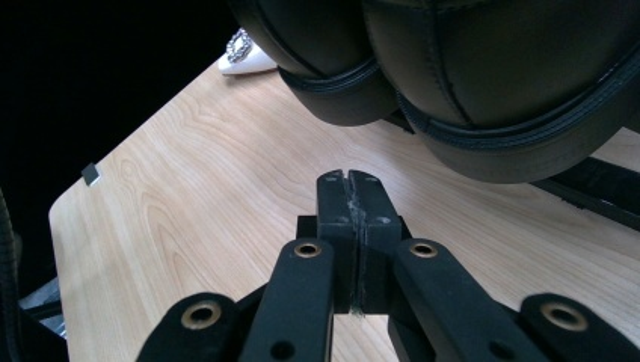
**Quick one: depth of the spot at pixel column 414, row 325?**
68 mm

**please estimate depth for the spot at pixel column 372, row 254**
80 mm

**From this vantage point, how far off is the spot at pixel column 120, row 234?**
366 mm

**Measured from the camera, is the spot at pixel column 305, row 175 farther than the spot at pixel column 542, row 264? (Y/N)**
Y

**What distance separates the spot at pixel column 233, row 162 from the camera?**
359 mm

